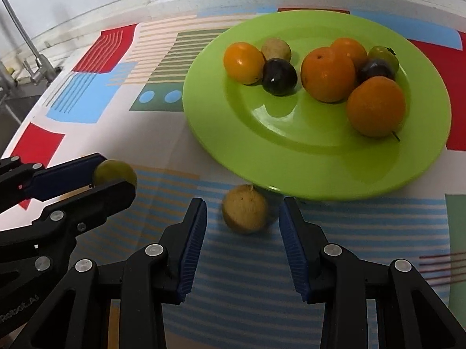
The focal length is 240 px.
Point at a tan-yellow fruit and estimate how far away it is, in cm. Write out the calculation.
Location: (245, 208)
Endpoints: (240, 184), (250, 234)
Size in pixels = √((250 - 240)² + (234 - 184)²) = 51 px
Actual size ≈ 2.7 cm
Depth = focal length · actual size / size in pixels = 240 · 2.7 / 51 = 12.7 cm
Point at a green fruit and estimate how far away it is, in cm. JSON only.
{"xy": [116, 171], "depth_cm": 12.7}
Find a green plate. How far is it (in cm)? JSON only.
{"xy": [278, 159], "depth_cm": 14.2}
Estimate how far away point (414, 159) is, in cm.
12.0
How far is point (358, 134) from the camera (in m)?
0.150
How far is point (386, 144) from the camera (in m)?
0.136
